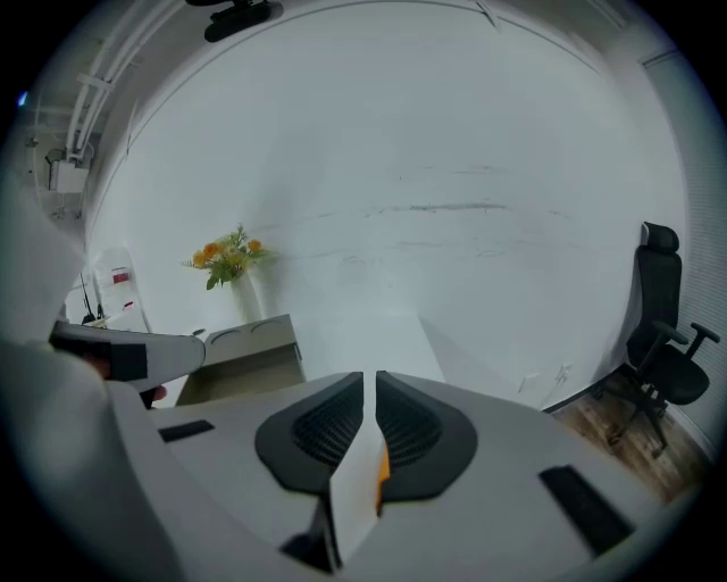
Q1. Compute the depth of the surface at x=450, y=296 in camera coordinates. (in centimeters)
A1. 46.7 cm

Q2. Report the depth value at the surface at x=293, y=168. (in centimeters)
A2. 40.8 cm

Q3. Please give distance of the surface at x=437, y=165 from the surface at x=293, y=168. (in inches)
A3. 15.6 in

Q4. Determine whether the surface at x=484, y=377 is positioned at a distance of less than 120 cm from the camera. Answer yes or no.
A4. yes

